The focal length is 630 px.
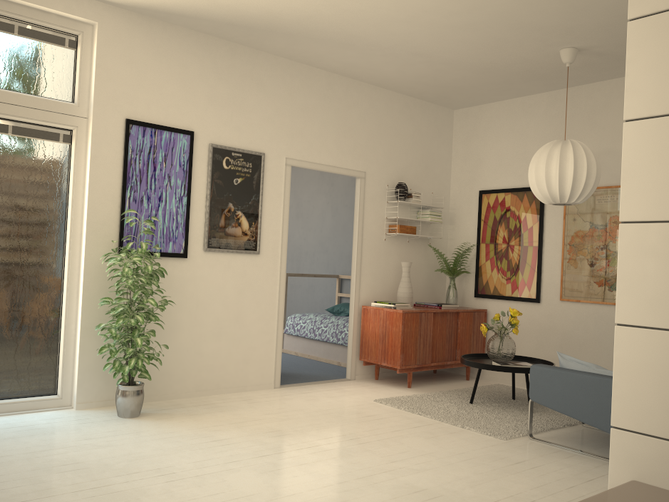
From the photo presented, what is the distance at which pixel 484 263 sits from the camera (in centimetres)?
659

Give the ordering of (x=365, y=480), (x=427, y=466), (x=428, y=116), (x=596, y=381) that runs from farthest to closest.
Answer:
(x=428, y=116) → (x=596, y=381) → (x=427, y=466) → (x=365, y=480)

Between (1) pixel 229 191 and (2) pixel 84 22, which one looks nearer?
(2) pixel 84 22

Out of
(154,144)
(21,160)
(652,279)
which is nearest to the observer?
(652,279)

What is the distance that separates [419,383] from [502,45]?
3.16 metres

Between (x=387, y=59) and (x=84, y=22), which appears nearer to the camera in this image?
(x=84, y=22)

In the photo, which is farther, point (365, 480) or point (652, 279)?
point (365, 480)

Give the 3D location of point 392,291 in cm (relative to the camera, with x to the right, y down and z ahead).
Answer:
(60, 41, 647)

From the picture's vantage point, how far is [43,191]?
4.42 m

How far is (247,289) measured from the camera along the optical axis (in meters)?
5.35

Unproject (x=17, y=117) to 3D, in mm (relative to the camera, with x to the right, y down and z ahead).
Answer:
(-2132, -898, 4278)

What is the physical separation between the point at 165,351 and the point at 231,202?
1.30m

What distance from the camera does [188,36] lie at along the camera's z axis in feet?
16.3

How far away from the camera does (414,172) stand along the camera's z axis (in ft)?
21.8

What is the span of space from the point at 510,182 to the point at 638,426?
6.11 m

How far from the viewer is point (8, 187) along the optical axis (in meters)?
4.28

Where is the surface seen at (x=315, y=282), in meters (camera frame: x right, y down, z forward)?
(-0.27, 0.43, 8.81)

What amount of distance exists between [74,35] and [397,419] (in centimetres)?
362

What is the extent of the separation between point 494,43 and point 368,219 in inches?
81.0

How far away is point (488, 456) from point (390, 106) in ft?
12.3

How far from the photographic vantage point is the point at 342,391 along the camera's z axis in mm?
5547

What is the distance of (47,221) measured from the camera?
4439 mm

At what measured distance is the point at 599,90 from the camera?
5.74 m
